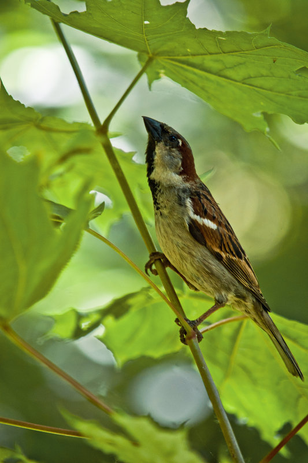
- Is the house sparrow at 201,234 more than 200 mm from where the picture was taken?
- yes
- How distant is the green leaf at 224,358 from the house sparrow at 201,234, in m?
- approximately 0.067 m
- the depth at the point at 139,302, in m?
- approximately 0.299 m
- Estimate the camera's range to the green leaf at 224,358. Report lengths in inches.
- approximately 11.8 in
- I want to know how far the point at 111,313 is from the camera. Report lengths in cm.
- approximately 29.3 cm
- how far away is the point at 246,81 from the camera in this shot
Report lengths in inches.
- approximately 10.5 in
